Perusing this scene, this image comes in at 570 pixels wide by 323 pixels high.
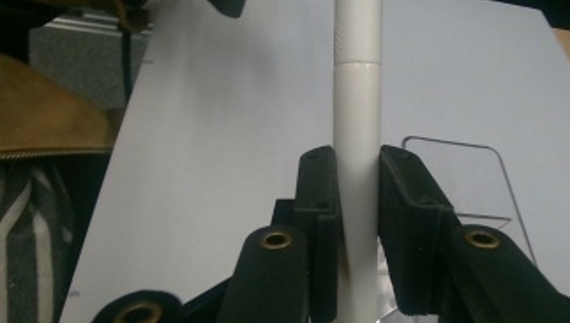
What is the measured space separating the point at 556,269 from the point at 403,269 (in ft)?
1.006

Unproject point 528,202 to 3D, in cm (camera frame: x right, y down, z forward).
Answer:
(22.0, 3.7, 32.9)

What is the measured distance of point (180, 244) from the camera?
259 mm

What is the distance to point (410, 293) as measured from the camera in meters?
0.073

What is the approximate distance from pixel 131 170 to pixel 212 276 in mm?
97

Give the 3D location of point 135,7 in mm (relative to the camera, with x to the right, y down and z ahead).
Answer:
(-128, -132, 336)

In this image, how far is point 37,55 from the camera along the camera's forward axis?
119.8 cm

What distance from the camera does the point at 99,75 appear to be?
1190 mm

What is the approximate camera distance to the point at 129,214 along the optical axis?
0.870 feet

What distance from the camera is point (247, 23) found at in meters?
0.393

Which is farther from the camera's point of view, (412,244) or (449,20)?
(449,20)

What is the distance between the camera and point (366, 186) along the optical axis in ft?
0.310

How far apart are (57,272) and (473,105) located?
1.286 ft

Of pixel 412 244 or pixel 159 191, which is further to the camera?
pixel 159 191

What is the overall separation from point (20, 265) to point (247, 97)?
0.200 metres

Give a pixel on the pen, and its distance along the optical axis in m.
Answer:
[359,75], 0.092 m

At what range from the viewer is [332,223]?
70 mm

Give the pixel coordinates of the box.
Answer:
[479,207]
